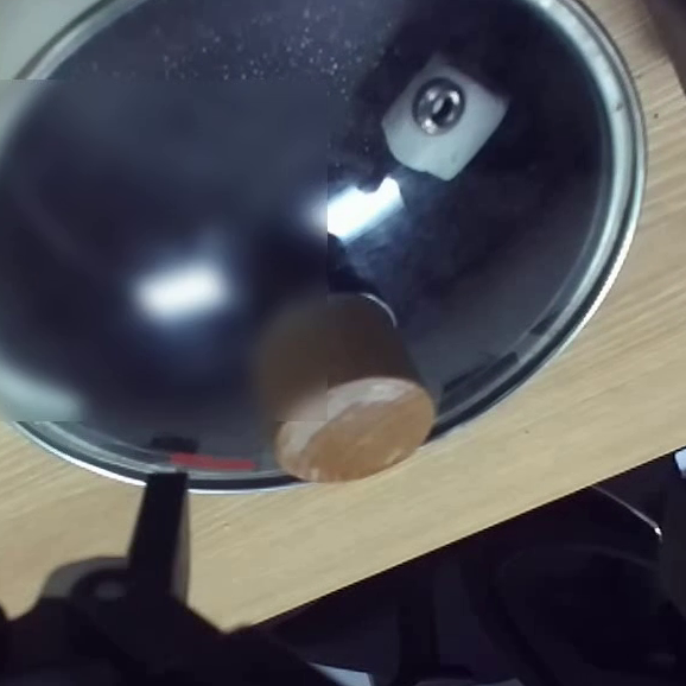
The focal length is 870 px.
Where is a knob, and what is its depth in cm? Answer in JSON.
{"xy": [355, 430], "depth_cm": 18.1}
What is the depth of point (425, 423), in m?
0.185
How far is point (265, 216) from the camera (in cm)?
18.9
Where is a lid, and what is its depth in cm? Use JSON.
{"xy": [519, 243], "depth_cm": 21.1}
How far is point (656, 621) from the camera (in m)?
1.200
